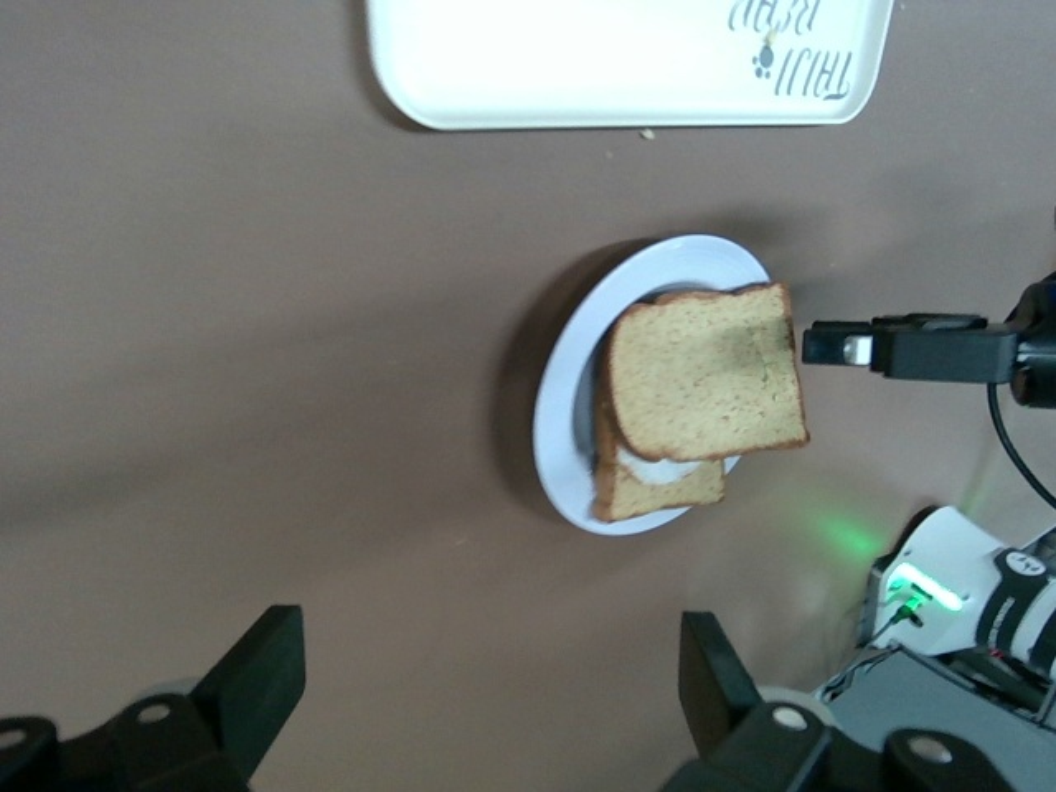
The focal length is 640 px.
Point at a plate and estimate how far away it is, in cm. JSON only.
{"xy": [464, 65], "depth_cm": 32.2}
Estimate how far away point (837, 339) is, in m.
0.412
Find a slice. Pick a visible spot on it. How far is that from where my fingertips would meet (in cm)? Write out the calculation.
Where the fingertips would meet: at (493, 645), depth ≈ 16.4 cm
Slice: at (702, 372), depth ≈ 41.7 cm
Ahead = object depth - fingertip depth = 41.7 - 16.4 = 25.3 cm
Right of the fingertips ≈ 12.0 cm
Down from the fingertips ≈ -8.3 cm
Total distance = √(ahead² + right² + down²) = √(25.3² + 12.0² + (-8.3)²) = 29.2 cm
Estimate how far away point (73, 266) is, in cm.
27.1
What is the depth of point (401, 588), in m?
0.429
